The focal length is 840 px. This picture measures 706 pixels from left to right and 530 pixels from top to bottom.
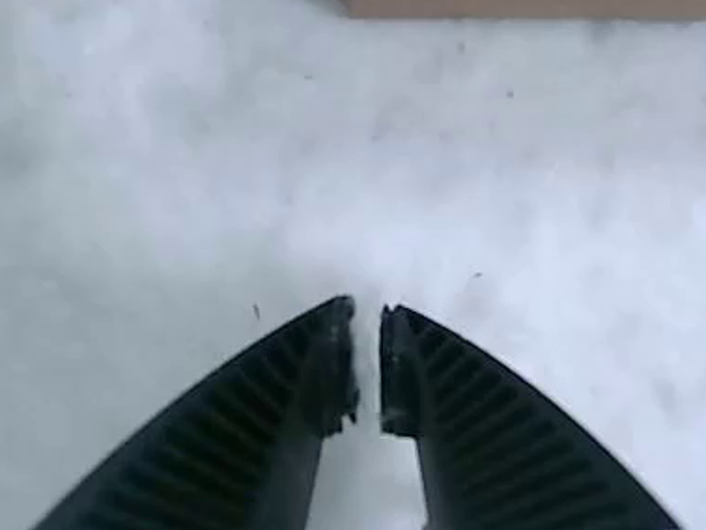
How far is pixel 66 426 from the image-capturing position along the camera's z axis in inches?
6.40

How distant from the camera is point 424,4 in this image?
0.16 meters

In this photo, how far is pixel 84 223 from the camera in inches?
6.49

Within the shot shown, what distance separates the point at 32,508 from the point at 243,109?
83mm

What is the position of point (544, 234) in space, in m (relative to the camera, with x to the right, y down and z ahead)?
(0.038, -0.006, 0.164)

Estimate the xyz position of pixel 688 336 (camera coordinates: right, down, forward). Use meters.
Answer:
(0.065, 0.014, 0.162)

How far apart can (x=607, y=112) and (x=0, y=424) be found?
13.0 cm

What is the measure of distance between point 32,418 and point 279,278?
5.1 centimetres

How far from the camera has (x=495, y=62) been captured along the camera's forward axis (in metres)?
0.17

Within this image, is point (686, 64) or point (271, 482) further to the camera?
point (686, 64)

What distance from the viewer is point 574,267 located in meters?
0.16

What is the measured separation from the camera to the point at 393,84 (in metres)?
0.17

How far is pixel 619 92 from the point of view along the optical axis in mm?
165

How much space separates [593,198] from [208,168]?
76 mm

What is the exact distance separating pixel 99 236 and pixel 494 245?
0.249ft

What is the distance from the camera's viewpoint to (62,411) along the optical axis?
163 millimetres

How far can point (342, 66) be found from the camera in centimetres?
16.7

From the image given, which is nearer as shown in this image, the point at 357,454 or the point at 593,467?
the point at 593,467

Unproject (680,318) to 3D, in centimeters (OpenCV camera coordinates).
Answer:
(6.4, 1.0, 16.3)

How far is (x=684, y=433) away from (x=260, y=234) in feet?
0.30

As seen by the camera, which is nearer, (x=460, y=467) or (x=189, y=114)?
(x=460, y=467)
